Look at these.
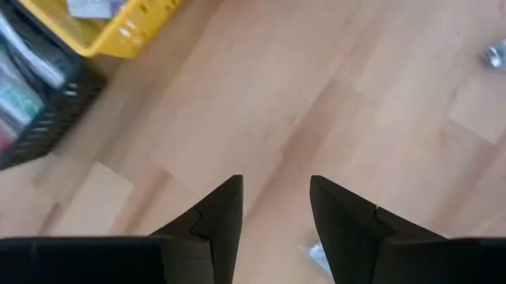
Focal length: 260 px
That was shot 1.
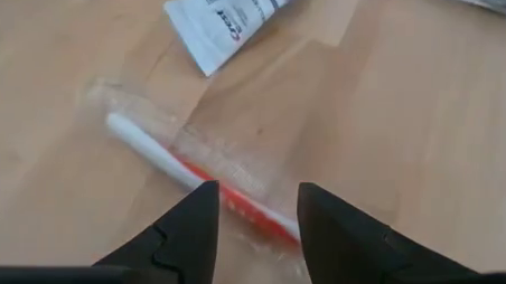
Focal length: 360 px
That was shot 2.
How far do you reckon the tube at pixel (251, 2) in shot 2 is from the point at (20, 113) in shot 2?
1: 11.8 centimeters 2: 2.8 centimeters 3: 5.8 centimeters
1: 11.8 centimeters
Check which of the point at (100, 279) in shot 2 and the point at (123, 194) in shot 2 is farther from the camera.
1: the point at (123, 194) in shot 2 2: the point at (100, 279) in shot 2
1: the point at (123, 194) in shot 2
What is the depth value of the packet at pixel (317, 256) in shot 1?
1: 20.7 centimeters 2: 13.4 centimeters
1: 20.7 centimeters
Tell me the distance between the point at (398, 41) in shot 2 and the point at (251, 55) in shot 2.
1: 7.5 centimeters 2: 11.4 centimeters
1: 7.5 centimeters
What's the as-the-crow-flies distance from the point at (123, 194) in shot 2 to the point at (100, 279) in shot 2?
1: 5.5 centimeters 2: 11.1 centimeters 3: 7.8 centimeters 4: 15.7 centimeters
2: 11.1 centimeters
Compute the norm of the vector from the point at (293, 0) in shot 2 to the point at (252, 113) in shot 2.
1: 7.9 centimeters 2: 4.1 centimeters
1: 7.9 centimeters
